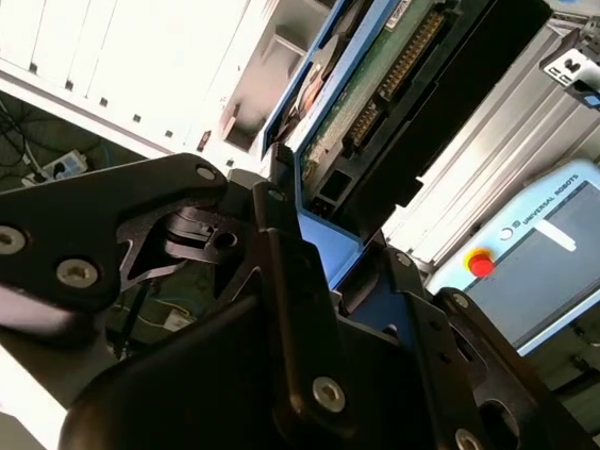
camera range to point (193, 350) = 0.069 m.
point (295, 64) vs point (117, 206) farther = Point (295, 64).
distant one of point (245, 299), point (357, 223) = Point (357, 223).
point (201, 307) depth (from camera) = 1.733 m.
